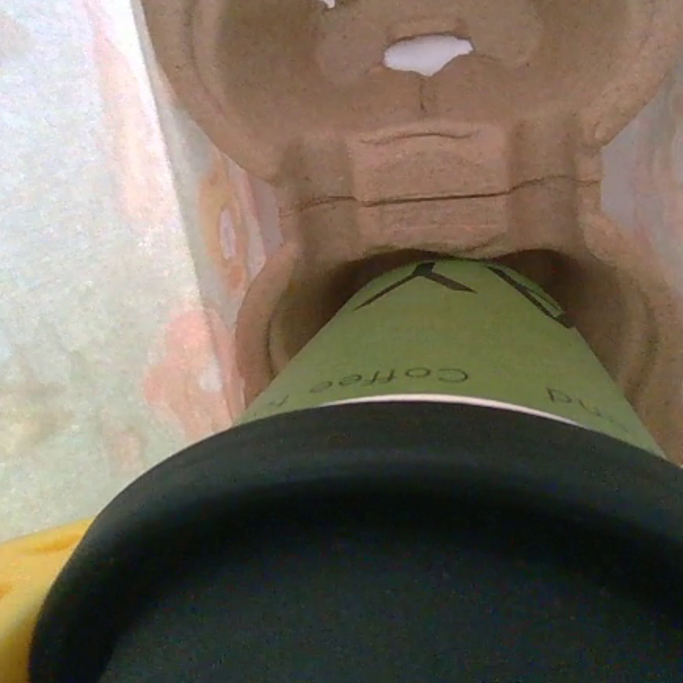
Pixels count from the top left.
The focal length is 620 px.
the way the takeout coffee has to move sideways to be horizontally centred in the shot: left.
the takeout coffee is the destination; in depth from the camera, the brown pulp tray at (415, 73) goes closer
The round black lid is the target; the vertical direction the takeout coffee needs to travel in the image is down.
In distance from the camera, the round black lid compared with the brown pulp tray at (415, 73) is closer.
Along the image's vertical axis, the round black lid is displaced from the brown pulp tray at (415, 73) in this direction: down.
